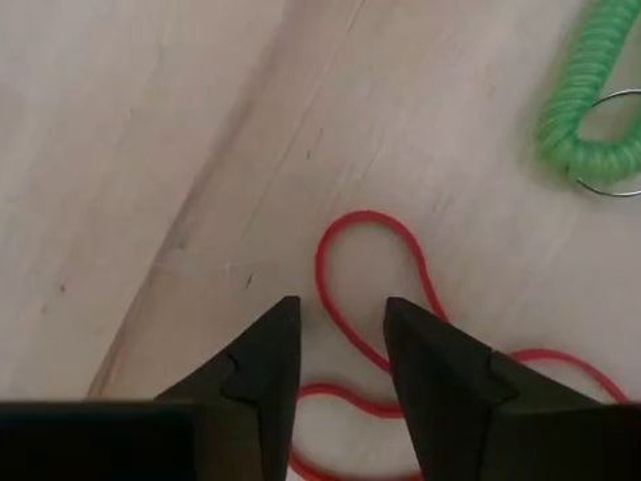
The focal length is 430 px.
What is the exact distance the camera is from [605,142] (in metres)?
0.10

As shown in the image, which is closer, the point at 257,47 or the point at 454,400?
the point at 454,400

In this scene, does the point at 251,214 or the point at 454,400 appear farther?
the point at 251,214

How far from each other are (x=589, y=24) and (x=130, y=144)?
107mm

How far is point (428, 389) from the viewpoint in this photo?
7.9 centimetres

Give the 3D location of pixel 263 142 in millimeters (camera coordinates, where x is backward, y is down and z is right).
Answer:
(-99, -23, -13)

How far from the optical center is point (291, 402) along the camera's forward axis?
88 mm

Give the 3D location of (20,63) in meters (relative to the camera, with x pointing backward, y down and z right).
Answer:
(-0.098, -0.041, -0.070)

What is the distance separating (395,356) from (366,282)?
0.058 feet

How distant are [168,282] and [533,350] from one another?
87 mm

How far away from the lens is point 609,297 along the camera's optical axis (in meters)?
0.10

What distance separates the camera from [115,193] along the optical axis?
10.0 cm

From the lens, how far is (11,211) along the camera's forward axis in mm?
101

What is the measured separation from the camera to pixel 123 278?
0.10 m

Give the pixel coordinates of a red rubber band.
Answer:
(373, 314)

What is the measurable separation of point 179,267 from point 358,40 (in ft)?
0.22

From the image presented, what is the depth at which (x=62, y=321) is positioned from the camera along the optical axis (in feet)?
0.34
